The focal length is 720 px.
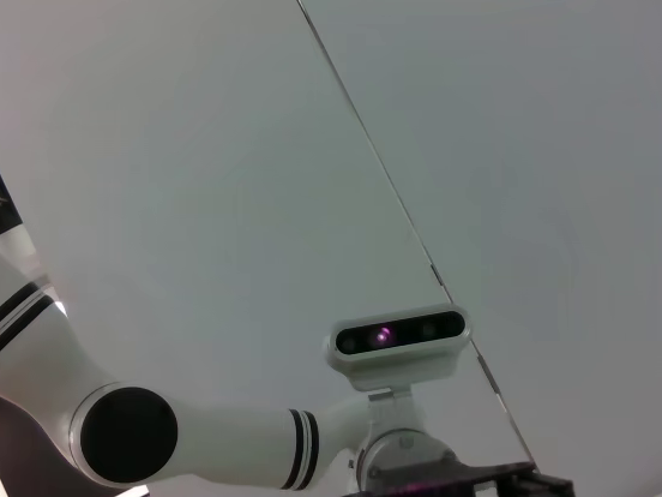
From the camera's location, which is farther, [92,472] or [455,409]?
[455,409]

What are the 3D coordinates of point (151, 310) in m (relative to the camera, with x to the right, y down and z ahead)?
(-0.191, 0.066, 0.776)

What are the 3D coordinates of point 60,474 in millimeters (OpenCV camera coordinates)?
(-1584, 1326, 4311)

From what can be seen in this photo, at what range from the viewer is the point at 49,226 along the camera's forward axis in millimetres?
781

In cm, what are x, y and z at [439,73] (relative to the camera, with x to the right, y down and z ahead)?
(11.3, -18.1, 75.5)

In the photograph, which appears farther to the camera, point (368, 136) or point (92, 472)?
point (368, 136)

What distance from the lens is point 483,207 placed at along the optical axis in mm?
754

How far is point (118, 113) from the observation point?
0.78 meters

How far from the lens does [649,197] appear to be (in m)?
0.74

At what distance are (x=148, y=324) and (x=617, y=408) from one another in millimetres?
496

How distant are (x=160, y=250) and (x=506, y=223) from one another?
36.5cm

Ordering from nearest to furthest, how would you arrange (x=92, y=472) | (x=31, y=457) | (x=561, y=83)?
(x=92, y=472)
(x=561, y=83)
(x=31, y=457)

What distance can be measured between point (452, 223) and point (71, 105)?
1.387ft

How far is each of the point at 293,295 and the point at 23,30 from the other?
402 mm

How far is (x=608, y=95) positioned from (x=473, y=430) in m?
0.37

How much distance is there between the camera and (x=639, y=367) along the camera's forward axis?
0.75m

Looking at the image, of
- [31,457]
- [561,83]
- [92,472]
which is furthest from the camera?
[31,457]

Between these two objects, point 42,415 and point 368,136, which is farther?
point 368,136

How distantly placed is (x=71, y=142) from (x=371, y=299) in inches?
14.16

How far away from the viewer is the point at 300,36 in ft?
2.50

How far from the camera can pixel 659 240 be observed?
74.4 cm

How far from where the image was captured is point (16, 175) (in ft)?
2.57

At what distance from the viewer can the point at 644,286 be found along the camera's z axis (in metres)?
0.75
